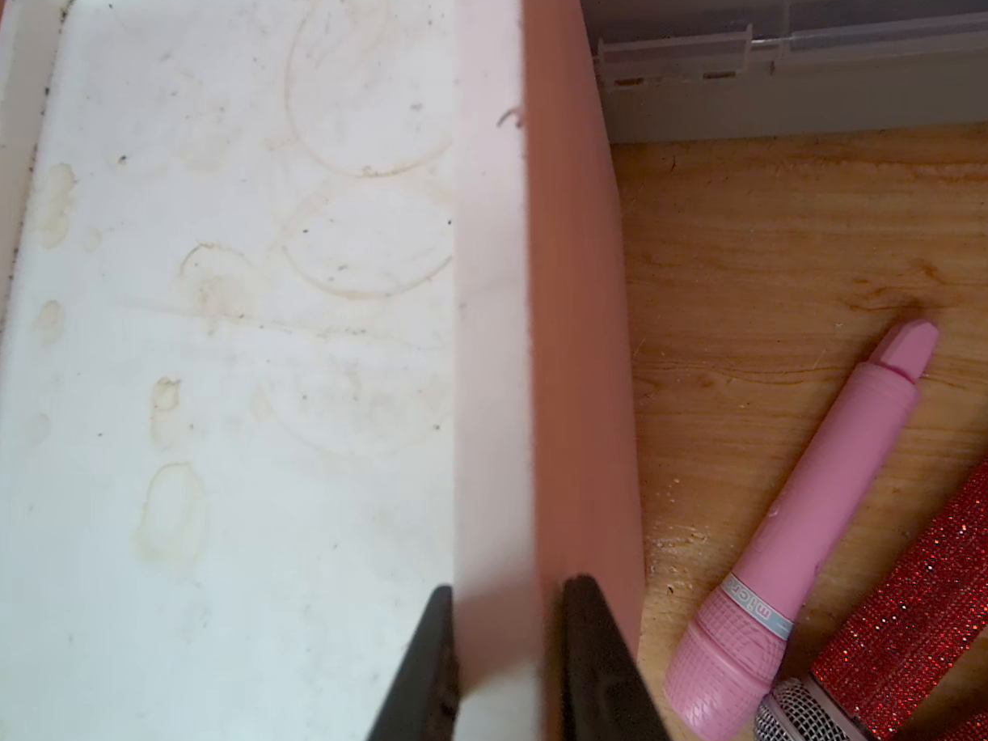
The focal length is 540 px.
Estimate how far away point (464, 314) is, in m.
0.089
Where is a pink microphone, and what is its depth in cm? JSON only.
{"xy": [726, 661], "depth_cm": 27.6}
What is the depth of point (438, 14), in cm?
13.9
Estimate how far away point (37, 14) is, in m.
0.182
